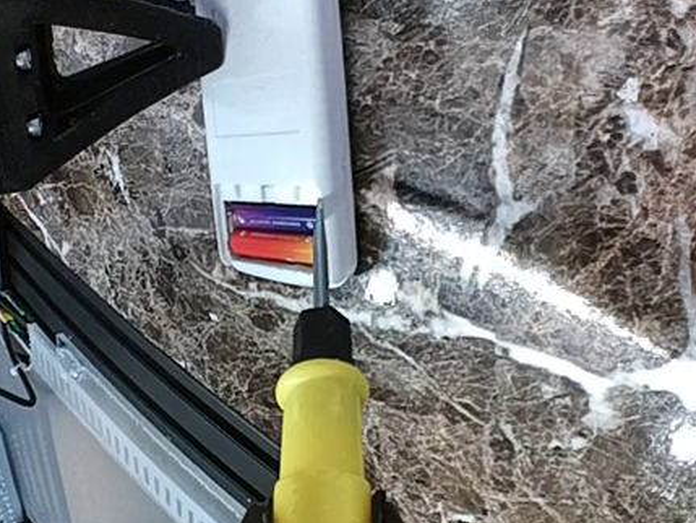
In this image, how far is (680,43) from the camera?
10.8 cm

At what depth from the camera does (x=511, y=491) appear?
0.168 m

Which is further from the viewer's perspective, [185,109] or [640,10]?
[185,109]

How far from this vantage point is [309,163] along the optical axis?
0.163 meters

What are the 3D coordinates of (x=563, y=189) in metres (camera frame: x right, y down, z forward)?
(0.056, -0.018, 0.136)

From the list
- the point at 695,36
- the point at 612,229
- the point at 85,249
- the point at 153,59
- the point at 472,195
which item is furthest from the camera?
the point at 85,249

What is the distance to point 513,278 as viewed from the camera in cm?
15.1

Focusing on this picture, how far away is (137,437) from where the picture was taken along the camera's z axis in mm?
312

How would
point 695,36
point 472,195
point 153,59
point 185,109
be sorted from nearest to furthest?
point 695,36, point 472,195, point 153,59, point 185,109

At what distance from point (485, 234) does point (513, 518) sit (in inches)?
3.83

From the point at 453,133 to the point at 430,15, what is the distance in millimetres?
34

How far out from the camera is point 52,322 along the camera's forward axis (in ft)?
1.183

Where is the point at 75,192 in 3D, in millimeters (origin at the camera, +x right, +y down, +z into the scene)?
(-156, -39, 291)

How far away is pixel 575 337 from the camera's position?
14.4cm

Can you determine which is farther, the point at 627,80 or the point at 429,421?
the point at 429,421

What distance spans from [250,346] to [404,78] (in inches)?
4.99

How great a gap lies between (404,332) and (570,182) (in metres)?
0.072

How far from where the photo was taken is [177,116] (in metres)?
0.218

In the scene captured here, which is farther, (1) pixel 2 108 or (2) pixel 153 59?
(2) pixel 153 59

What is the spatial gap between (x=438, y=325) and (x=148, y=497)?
26.4 centimetres

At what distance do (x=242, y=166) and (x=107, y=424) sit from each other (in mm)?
245

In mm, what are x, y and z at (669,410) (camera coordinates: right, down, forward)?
(88, 41, 131)

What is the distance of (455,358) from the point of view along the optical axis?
0.554 feet
